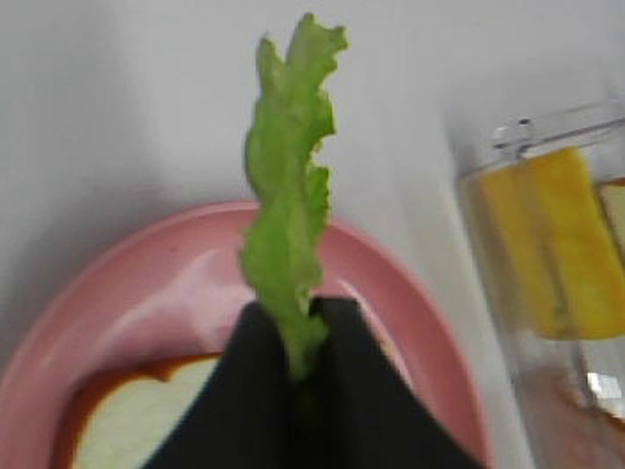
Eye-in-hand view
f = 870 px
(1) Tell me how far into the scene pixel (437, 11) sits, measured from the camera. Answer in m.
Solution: That's 0.449 m.
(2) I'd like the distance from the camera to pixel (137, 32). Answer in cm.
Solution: It's 35.7 cm away.
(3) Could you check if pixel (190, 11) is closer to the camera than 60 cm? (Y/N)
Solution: Y.
